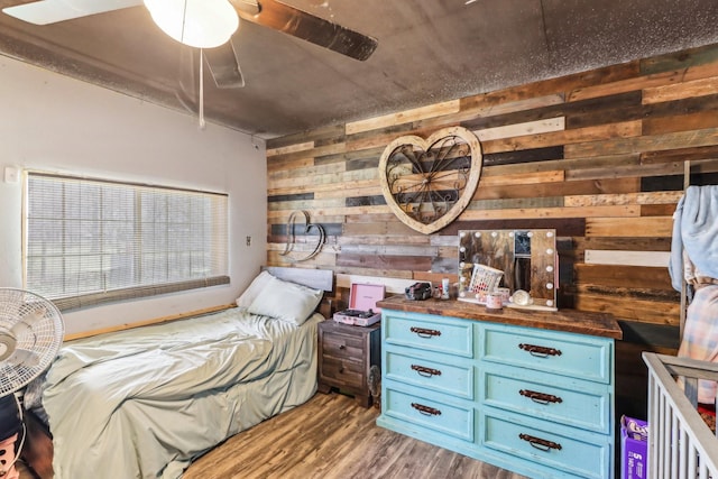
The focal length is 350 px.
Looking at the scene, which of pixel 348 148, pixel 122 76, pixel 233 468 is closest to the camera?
pixel 233 468

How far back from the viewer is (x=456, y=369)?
2.22 m

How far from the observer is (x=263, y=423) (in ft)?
8.29

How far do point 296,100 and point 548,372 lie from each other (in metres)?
2.61

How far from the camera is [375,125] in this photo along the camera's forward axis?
10.5 ft

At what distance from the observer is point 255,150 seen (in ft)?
12.7

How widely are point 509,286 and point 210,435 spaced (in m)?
2.20

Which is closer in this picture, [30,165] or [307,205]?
[30,165]

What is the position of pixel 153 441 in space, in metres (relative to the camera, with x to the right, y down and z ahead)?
(-1.12, 1.10, 1.89)

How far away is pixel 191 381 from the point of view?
2078mm

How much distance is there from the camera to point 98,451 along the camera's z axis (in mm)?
1691

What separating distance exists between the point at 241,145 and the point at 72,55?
1661mm

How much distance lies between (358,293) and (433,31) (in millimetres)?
2176

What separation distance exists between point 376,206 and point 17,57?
8.73 feet

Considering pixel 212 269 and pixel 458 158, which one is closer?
pixel 458 158

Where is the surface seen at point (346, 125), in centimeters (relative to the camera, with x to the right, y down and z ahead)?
(-13, -111, 338)

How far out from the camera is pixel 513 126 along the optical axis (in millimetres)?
2545

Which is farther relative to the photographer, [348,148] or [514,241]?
[348,148]

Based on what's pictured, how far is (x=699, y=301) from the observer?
182 cm

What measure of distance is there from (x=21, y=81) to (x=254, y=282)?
7.64 ft

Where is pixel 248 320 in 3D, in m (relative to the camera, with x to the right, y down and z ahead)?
(-1.00, 0.73, 3.15)

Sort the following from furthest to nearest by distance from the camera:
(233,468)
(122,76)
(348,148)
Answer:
1. (348,148)
2. (122,76)
3. (233,468)

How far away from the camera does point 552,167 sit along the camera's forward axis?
2416 mm
